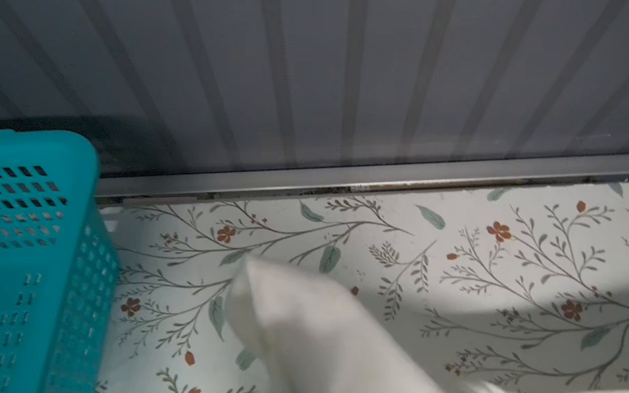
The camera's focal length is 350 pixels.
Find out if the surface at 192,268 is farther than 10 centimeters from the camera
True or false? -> True
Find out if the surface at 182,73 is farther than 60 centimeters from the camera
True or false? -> False
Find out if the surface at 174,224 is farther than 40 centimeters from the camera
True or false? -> False
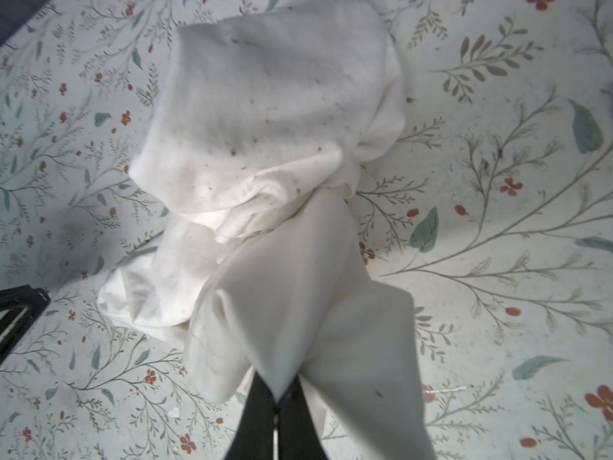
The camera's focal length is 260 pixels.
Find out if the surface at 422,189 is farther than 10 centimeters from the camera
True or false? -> True
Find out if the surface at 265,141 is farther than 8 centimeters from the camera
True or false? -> True
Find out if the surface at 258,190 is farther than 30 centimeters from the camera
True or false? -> False
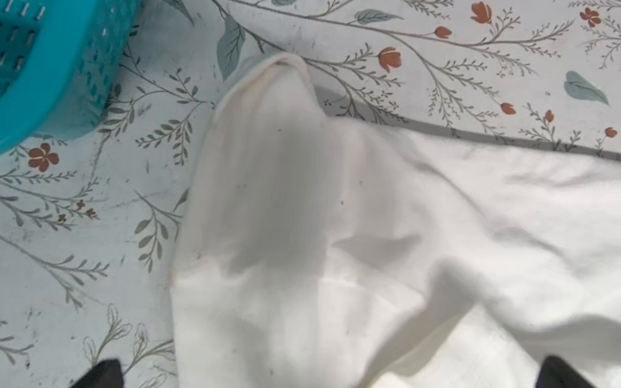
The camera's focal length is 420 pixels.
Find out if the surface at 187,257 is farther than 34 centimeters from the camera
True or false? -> False
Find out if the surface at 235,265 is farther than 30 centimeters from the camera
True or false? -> False
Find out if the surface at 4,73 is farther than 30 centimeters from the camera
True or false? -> False
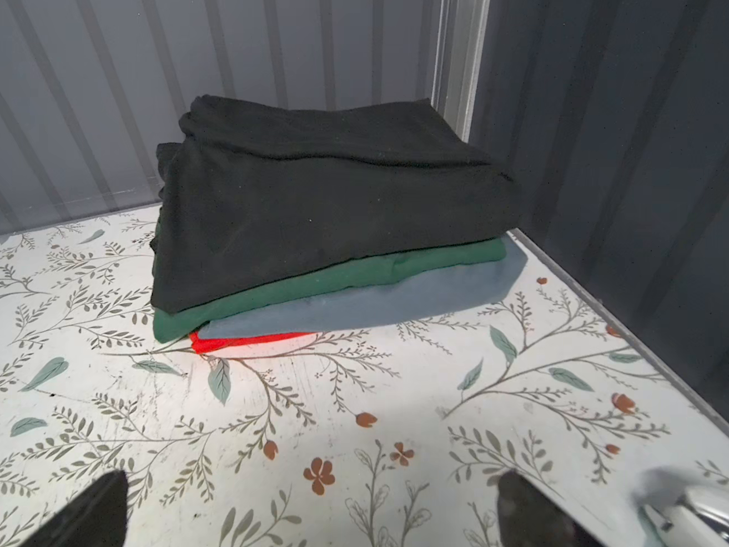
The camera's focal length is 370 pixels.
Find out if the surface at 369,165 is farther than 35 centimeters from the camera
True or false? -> False
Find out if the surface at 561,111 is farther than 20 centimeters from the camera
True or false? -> True
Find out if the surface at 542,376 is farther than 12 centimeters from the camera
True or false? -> True
